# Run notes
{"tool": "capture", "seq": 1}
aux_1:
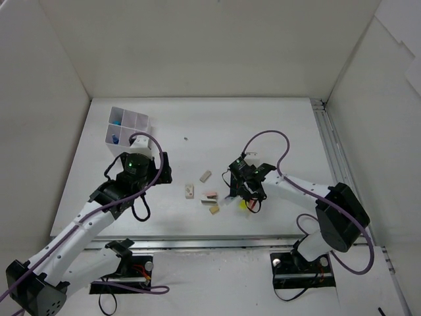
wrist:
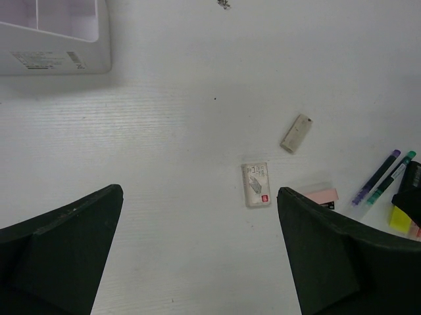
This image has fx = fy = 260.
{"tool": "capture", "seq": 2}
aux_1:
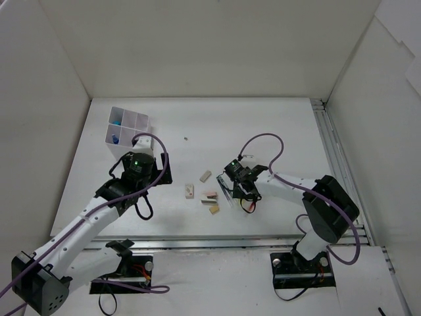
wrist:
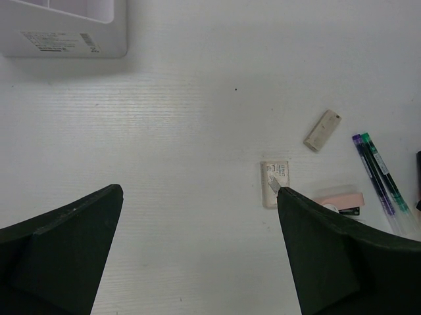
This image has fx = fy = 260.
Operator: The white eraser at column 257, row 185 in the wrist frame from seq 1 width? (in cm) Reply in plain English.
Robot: The real width of the white eraser at column 257, row 185 in the wrist frame from seq 1 is roughly 3.1 cm.
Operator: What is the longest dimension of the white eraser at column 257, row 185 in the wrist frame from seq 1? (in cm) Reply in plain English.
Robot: The maximum extent of the white eraser at column 257, row 185 in the wrist frame from seq 1 is roughly 5.3 cm.
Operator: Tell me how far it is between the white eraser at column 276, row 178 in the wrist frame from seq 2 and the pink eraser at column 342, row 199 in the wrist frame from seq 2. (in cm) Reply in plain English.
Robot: Going straight from the white eraser at column 276, row 178 in the wrist frame from seq 2 to the pink eraser at column 342, row 199 in the wrist frame from seq 2 covers 8.2 cm.
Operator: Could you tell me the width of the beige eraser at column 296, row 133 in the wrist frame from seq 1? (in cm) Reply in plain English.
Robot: The beige eraser at column 296, row 133 in the wrist frame from seq 1 measures 2.4 cm across.
